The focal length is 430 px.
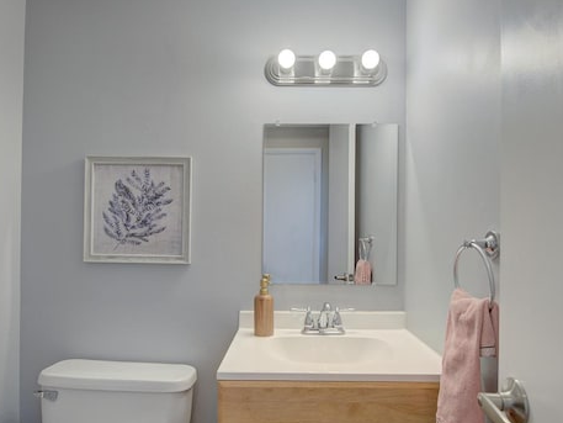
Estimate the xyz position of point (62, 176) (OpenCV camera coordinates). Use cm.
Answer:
(-95, -15, 187)

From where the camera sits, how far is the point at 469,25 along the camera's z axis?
123cm

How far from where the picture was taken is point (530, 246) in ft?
2.03

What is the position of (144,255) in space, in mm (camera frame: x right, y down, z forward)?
(-588, 192, 1836)

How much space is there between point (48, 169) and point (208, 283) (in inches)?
33.6

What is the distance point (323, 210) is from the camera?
184 cm

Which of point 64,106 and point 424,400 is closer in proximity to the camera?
point 424,400

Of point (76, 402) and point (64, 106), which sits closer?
point (76, 402)

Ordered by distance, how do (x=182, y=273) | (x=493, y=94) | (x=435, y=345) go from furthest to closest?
(x=182, y=273)
(x=435, y=345)
(x=493, y=94)

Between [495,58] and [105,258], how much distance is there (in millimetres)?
1593

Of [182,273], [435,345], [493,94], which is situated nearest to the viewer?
[493,94]

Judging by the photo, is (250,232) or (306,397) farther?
(250,232)

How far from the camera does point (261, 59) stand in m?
1.89

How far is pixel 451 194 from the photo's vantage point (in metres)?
1.34

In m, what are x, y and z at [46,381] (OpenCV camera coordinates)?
(-0.88, 0.64, 1.58)

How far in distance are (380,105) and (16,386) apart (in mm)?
1980

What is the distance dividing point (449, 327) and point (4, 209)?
5.68 feet

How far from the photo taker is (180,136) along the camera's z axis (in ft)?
6.14

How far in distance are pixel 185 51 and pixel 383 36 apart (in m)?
0.86

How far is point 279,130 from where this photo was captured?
1874 millimetres

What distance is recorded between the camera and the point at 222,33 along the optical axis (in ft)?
6.21

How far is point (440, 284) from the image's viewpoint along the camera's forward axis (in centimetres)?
143

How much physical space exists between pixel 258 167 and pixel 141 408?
1059mm
